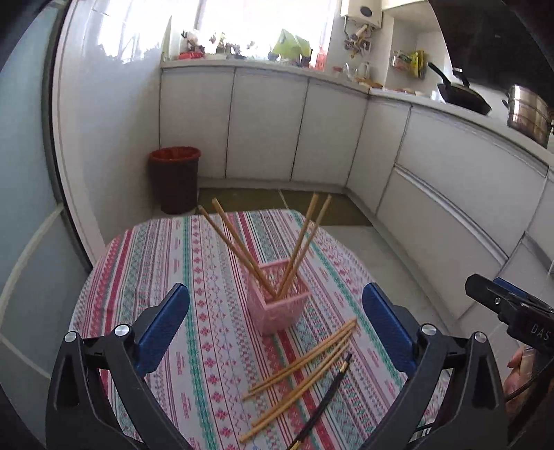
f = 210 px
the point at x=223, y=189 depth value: 1.26 m.
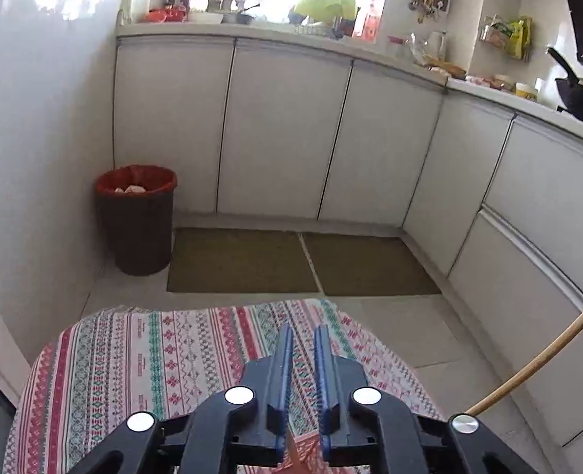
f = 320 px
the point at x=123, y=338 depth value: 0.43 m.
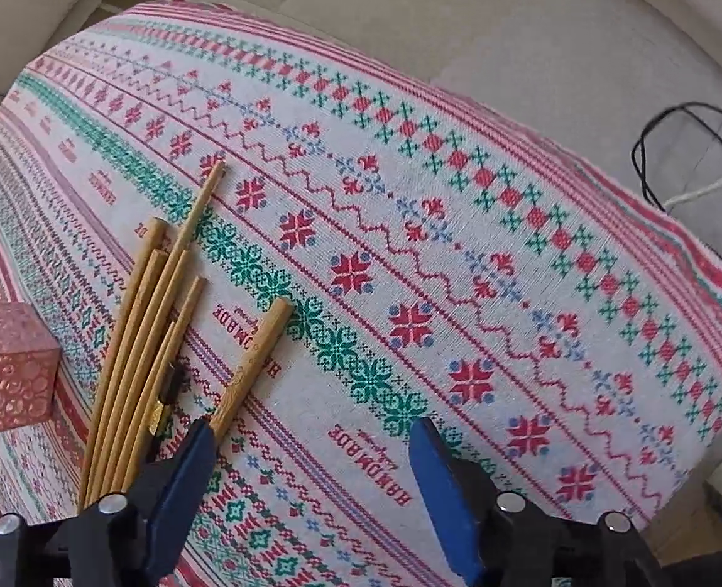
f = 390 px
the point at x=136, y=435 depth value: 0.17 m.
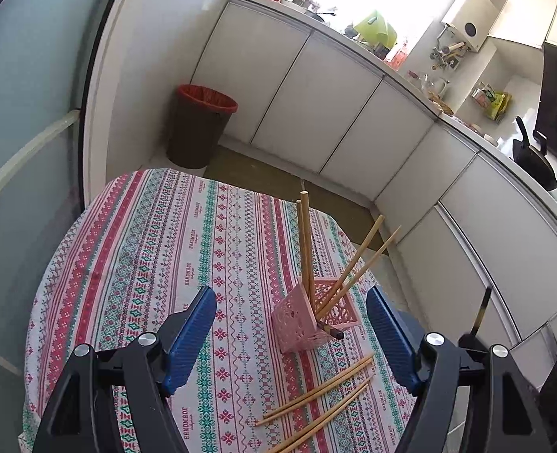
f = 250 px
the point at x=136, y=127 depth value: 0.62 m.
